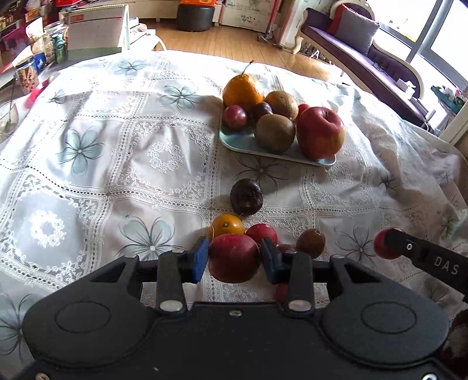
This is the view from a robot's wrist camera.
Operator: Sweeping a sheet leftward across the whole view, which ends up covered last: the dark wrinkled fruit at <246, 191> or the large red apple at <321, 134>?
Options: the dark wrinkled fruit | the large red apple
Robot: the dark wrinkled fruit
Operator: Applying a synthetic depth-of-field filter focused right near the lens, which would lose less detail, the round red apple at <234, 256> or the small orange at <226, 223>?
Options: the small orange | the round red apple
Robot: the round red apple
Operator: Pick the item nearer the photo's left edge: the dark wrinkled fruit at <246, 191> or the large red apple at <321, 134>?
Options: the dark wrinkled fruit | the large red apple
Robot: the dark wrinkled fruit
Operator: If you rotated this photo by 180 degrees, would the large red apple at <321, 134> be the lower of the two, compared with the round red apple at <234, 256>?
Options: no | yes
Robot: yes
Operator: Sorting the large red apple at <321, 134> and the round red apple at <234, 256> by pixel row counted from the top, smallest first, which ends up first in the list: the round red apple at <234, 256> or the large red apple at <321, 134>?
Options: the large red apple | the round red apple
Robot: the large red apple
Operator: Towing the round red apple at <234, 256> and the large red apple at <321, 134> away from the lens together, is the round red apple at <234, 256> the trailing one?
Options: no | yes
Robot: yes
